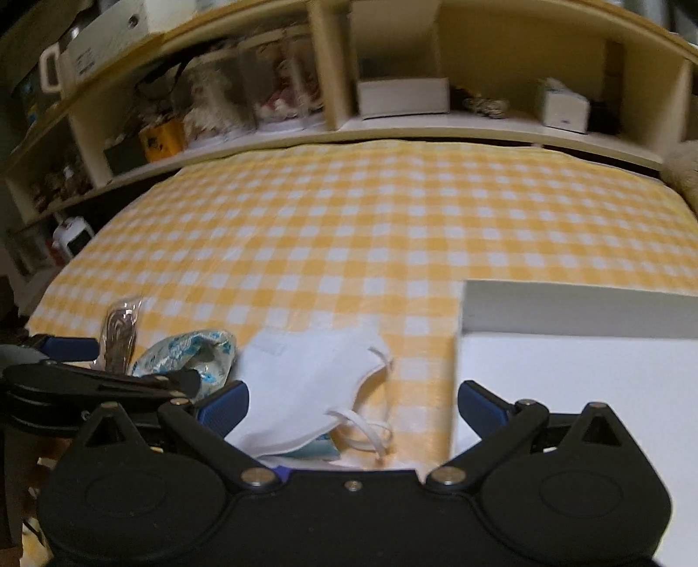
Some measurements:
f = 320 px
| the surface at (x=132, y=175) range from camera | 62 centimeters |
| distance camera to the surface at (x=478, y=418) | 11 centimeters |
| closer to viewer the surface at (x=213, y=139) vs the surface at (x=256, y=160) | the surface at (x=256, y=160) |
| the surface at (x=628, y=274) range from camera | 25 centimeters |
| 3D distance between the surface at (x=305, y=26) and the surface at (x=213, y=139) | 32 centimeters |
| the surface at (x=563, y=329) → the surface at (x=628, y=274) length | 14 centimeters |
